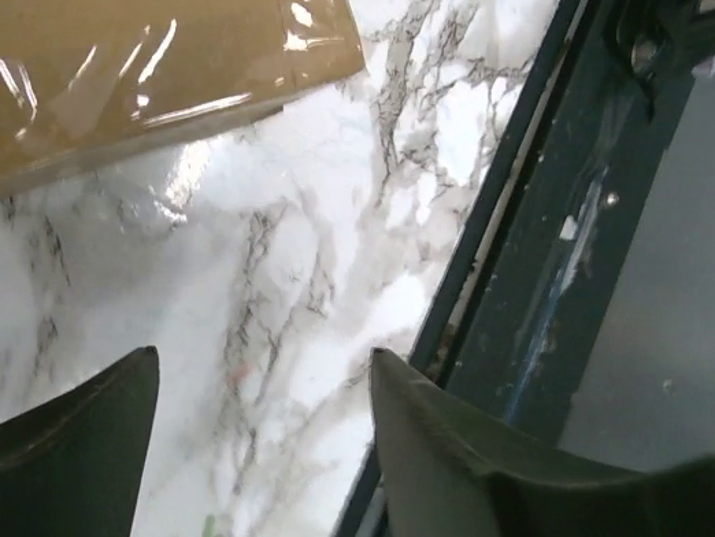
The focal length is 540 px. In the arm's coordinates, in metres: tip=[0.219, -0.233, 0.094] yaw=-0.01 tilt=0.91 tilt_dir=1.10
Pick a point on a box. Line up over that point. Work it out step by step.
Box: pixel (4, 74)
Spot straight below the gripper: (174, 324)
Gap right in the image ≈ -0.063 m
Gap up in the image ≈ 0.062 m
Image right, in the arm's axes = (cos(yaw), sin(yaw)) = (cos(-0.01), sin(-0.01)) = (1.000, -0.010)
Image up, in the arm's axes = (-sin(yaw), cos(yaw)) = (0.010, 1.000)
Move = gap right · image right + gap up · image up = -0.063 · (1.000, -0.010) + 0.062 · (0.010, 1.000) = (-0.062, 0.063) m
New position = tip + move = (0.219, -0.233) + (-0.062, 0.063) = (0.157, -0.170) m
Length of the move = √((-0.062)² + 0.063²) = 0.088 m
Lined up to begin with (within 0.02 m)? 0.088 ≥ 0.02, so no
